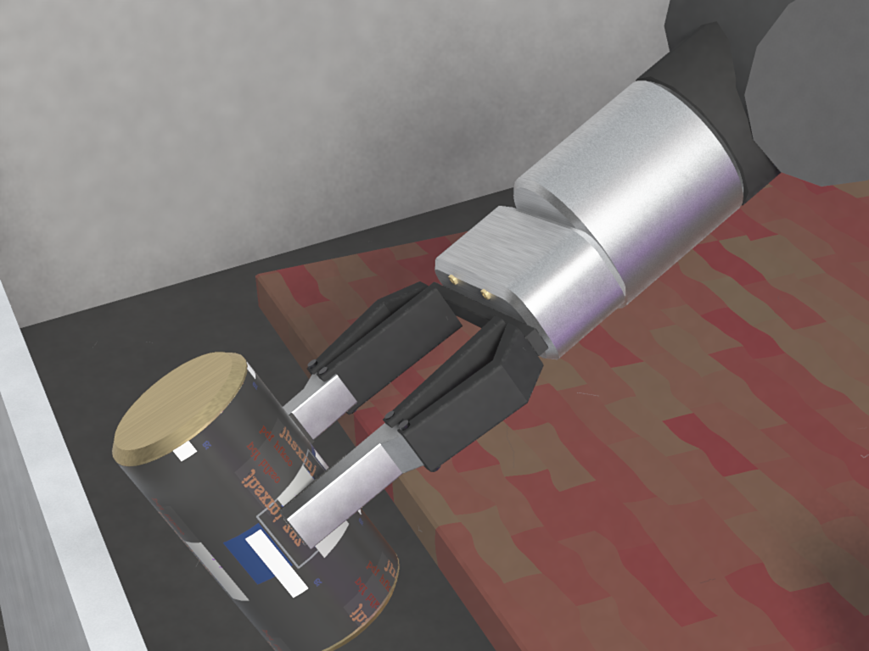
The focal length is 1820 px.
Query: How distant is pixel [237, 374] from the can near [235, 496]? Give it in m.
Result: The vector from the can near [235, 496] to pixel [237, 374] has a length of 0.048 meters.
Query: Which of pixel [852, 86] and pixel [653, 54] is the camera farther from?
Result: In terms of distance to the camera, between pixel [852, 86] and pixel [653, 54] the larger belongs to pixel [653, 54].
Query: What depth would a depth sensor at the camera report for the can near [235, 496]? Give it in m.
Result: In this image, the depth of the can near [235, 496] is roughly 0.717 meters.
